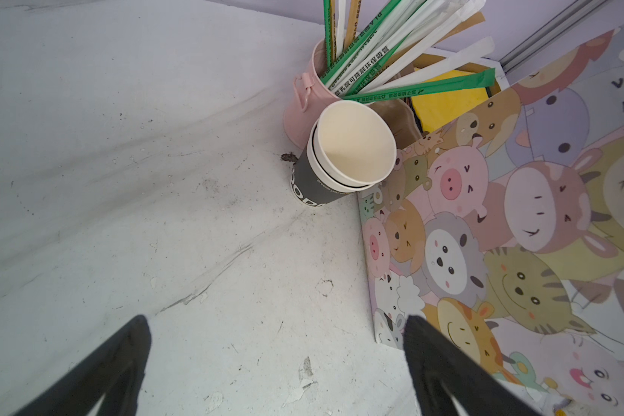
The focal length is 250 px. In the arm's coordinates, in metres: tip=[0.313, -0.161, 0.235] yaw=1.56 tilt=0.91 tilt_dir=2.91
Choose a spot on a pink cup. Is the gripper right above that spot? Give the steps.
Pink cup: pixel (313, 95)
Spot straight below the gripper: (225, 316)
Gap right in the picture ≈ 0.076 m
Gap up in the picture ≈ 0.222 m
Picture right, in the arm's axes = (cos(yaw), sin(yaw)) = (cos(1.56), sin(1.56)) = (0.011, 1.000)
Picture up, in the arm's axes = (-sin(yaw), cos(yaw)) = (-1.000, 0.011)
Move = gap right · picture right + gap up · picture up = 0.076 · (0.011, 1.000) + 0.222 · (-1.000, 0.011) = (-0.221, 0.078) m
Goal = tip + move = (0.313, -0.161) + (-0.221, 0.078) = (0.092, -0.083) m
Length of the move = √((-0.221)² + 0.078²) = 0.234 m
Lined up (within 0.02 m)? 0.234 ≥ 0.02, so no
